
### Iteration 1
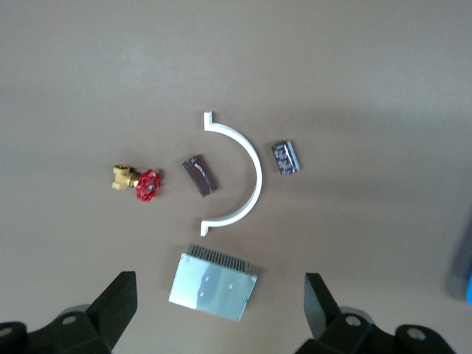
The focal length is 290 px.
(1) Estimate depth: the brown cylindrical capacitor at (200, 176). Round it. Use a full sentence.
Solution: The brown cylindrical capacitor at (200, 176) is at a depth of 44 centimeters.
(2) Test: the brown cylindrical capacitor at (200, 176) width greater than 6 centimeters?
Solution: no

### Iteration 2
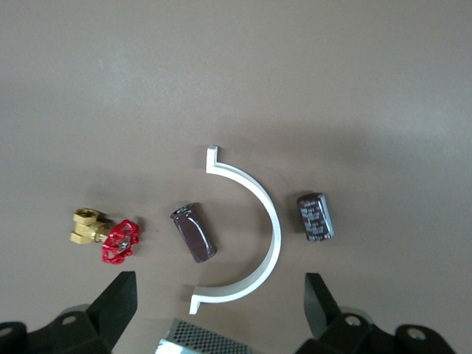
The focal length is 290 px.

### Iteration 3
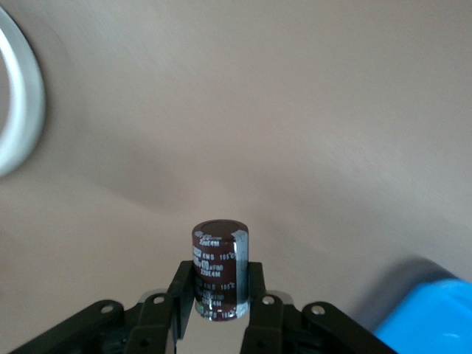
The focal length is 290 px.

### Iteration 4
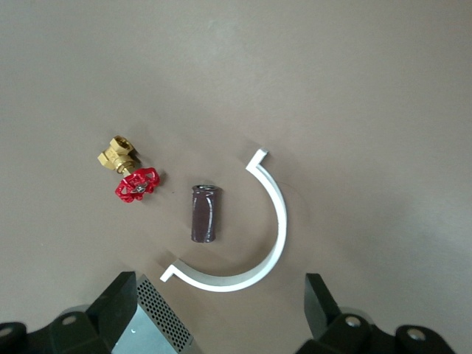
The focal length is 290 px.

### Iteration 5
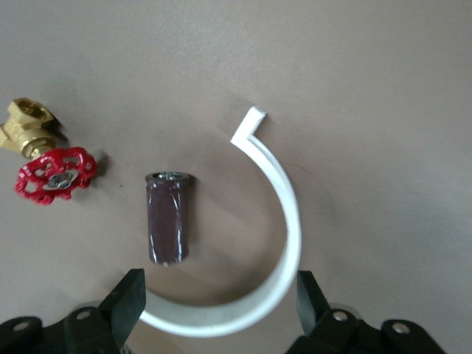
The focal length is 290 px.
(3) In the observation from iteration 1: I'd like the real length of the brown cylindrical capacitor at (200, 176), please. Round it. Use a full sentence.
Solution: Judging from the image, the brown cylindrical capacitor at (200, 176) is about 6 centimeters long.
